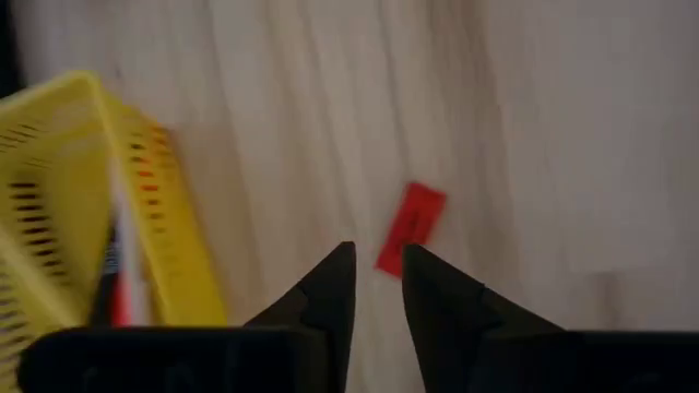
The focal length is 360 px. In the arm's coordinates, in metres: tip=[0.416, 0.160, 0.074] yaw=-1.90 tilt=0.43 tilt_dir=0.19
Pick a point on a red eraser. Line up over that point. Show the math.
Red eraser: at (421, 209)
Where the gripper would land: (405, 238)
Gap right in the picture ≈ 0.008 m
Gap up in the picture ≈ 0.017 m
Picture right, in the arm's axes = (cos(yaw), sin(yaw)) = (cos(-1.90), sin(-1.90)) = (-0.323, -0.946)
Picture up, in the arm's axes = (-sin(yaw), cos(yaw)) = (0.946, -0.323)
Move = gap right × picture right + gap up × picture up = 0.008 × (-0.323, -0.946) + 0.017 × (0.946, -0.323) = (0.013, -0.013) m
Target = tip + move = (0.416, 0.160) + (0.013, -0.013) = (0.429, 0.147) m
Distance to move = √(0.013² + (-0.013)²) = 0.018 m
Lined up to begin with (within 0.02 m)? 0.018 < 0.02, so yes
